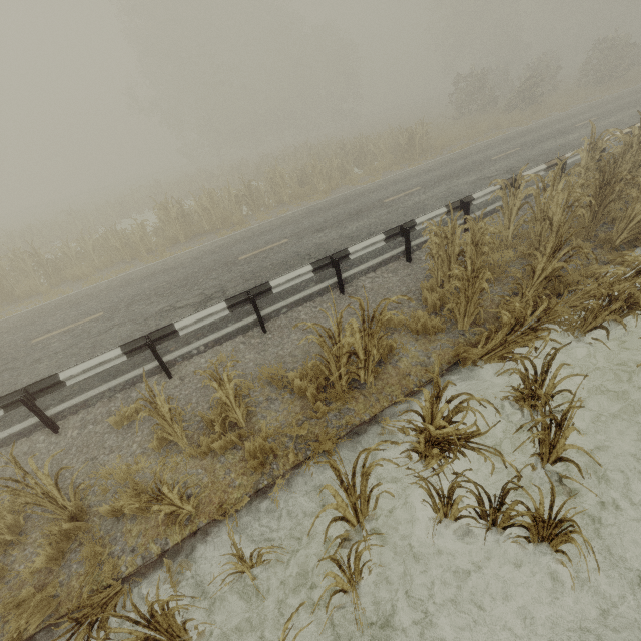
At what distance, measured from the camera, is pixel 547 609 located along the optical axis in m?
3.14

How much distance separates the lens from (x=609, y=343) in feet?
18.5

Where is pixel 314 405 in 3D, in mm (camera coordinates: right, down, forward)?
(-85, 1299, 4918)

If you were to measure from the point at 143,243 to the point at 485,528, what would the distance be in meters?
15.1

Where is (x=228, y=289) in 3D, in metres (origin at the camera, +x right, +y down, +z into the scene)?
(-2.43, -0.81, 8.52)

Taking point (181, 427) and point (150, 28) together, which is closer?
point (181, 427)

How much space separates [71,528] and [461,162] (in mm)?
17153

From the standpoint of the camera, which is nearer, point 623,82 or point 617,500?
point 617,500

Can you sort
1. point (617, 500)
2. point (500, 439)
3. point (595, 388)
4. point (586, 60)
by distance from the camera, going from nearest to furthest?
point (617, 500) < point (500, 439) < point (595, 388) < point (586, 60)

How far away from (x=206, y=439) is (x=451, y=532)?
3.26m

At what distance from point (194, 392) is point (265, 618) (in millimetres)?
3418

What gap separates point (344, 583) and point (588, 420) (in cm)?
409

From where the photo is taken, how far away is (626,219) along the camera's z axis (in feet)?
21.2

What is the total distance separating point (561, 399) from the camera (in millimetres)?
4973

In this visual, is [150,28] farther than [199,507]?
Yes

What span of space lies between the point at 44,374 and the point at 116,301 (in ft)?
9.95

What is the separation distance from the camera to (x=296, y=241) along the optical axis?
410 inches

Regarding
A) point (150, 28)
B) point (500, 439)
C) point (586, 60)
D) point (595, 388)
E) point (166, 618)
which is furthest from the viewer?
point (150, 28)

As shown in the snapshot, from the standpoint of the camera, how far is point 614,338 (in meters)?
5.72

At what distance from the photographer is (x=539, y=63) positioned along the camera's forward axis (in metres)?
27.5

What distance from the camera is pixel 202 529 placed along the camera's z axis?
394 centimetres

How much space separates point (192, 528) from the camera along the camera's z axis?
3.93 m
